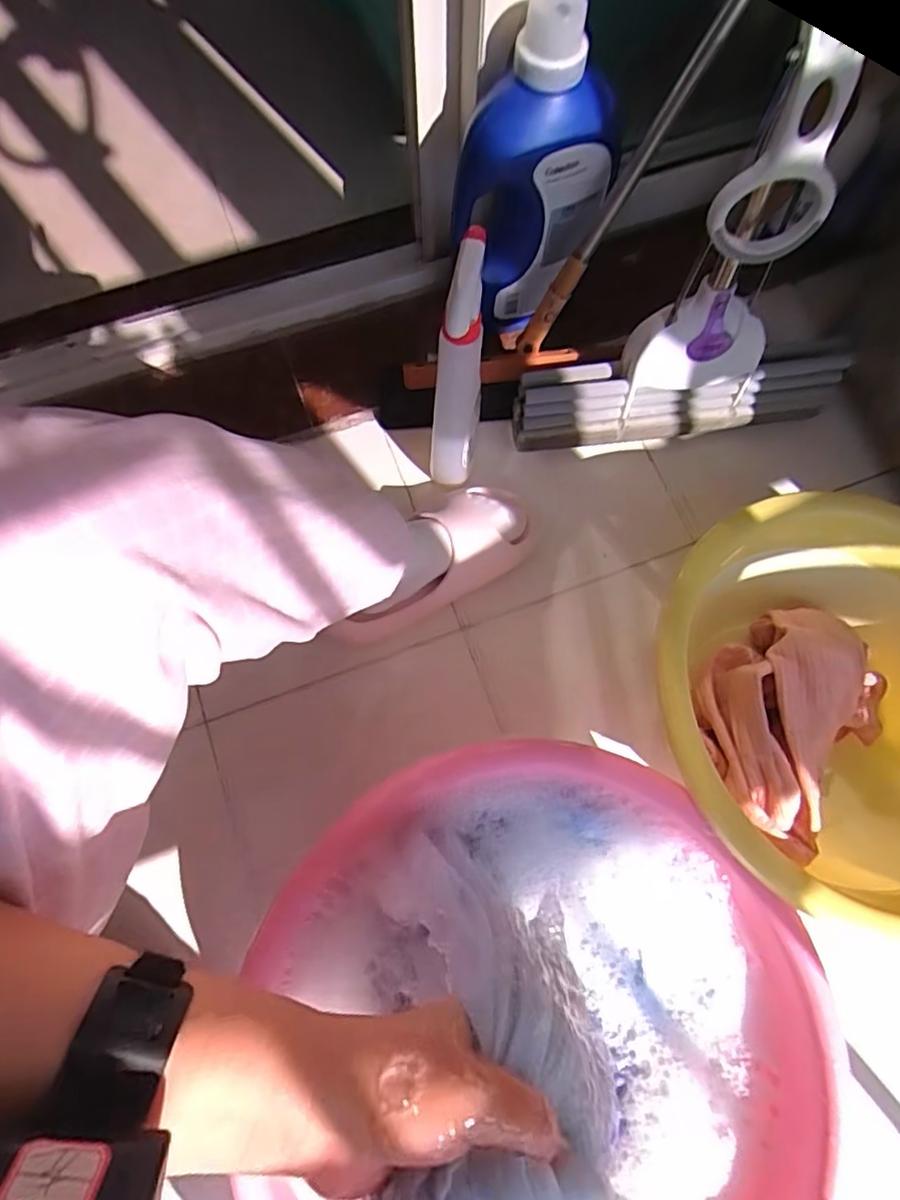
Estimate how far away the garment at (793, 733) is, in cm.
59.8
